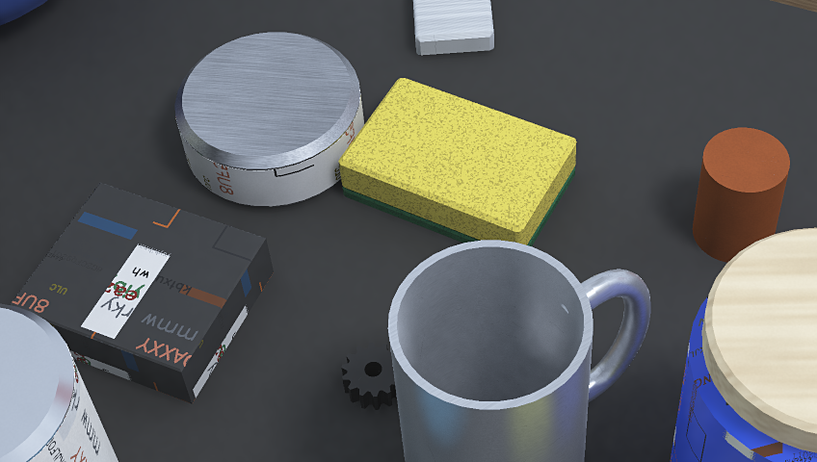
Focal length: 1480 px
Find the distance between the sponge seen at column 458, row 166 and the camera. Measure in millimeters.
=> Approx. 650 millimeters
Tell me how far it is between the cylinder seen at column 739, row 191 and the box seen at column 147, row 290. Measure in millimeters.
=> Approx. 248 millimeters
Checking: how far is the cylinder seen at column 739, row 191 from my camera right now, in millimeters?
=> Approx. 603 millimeters
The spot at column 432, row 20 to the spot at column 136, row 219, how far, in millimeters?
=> Approx. 182 millimeters
